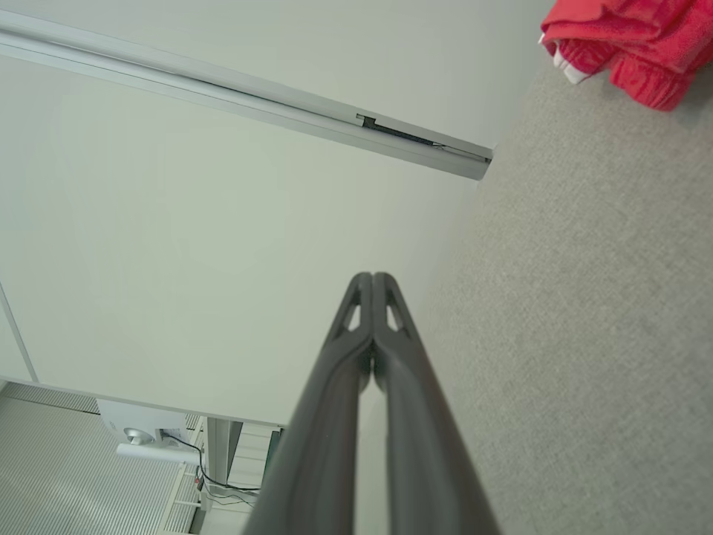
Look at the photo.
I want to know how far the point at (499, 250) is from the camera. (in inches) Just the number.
11.6

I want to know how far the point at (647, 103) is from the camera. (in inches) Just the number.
5.6

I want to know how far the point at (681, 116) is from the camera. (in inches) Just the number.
6.0

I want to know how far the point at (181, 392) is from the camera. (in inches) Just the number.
44.7

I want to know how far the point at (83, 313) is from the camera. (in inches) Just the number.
37.1

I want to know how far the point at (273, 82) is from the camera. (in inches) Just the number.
23.6

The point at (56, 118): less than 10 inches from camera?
no

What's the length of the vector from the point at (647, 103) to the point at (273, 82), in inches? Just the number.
22.7

